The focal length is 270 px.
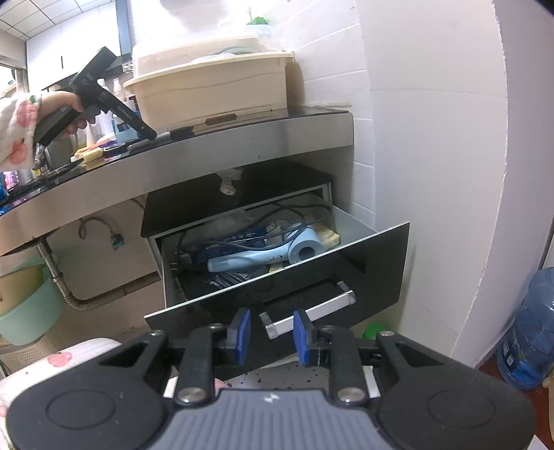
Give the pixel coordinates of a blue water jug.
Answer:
(533, 326)

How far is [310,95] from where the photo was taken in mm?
651

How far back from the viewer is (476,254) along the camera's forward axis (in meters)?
0.330

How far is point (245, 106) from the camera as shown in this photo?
0.640 m

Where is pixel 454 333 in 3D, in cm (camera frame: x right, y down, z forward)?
(33.3, 19.2, 39.6)

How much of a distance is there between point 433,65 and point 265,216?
1.532ft

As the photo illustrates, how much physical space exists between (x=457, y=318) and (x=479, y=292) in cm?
7.5

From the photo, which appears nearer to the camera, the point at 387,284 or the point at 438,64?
the point at 438,64

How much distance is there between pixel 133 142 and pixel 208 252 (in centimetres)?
30.1

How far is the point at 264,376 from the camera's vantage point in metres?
0.786

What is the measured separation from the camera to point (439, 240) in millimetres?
400

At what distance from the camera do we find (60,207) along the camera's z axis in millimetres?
356

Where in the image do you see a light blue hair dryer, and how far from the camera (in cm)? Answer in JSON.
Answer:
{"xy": [270, 256], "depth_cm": 57.0}

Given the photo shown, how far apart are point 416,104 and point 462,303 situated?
1.106ft

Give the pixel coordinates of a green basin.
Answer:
(22, 307)

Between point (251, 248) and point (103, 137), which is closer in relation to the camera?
point (251, 248)

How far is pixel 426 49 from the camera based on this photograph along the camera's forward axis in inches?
11.48

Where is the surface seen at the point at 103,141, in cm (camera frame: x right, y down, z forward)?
(-49.0, -25.2, 63.5)

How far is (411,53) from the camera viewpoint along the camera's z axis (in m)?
0.321

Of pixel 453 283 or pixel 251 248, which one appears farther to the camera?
pixel 251 248

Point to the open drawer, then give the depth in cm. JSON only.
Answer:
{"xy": [280, 275], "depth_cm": 36.0}
